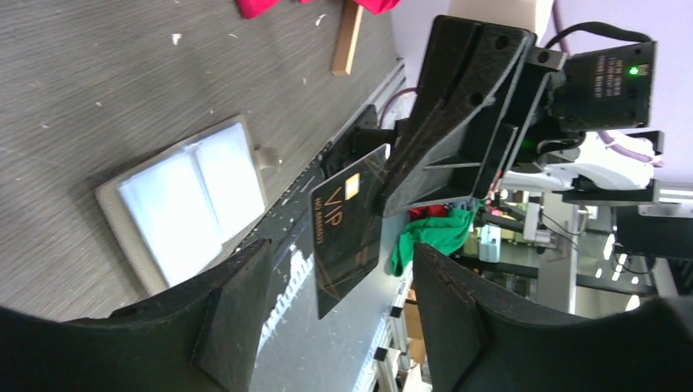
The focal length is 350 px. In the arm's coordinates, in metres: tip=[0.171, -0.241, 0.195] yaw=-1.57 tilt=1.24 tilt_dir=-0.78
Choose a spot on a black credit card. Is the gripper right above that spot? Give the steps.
Black credit card: pixel (347, 229)
Where the gripper would land: (320, 238)
Gap right in the picture ≈ 0.018 m
Gap up in the picture ≈ 0.001 m
Picture right, in the arm's axes = (cos(yaw), sin(yaw)) = (cos(-1.57), sin(-1.57)) = (0.001, -1.000)
Picture up, in the arm's axes = (-sin(yaw), cos(yaw)) = (1.000, 0.001)
Move = gap right × picture right + gap up × picture up = 0.018 × (0.001, -1.000) + 0.001 × (1.000, 0.001) = (0.001, -0.018) m
Target = tip + move = (0.171, -0.241) + (0.001, -0.018) = (0.172, -0.259) m
Length of the move = √(0.001² + (-0.018)²) = 0.018 m
Lined up (within 0.02 m)? 0.018 < 0.02, so yes
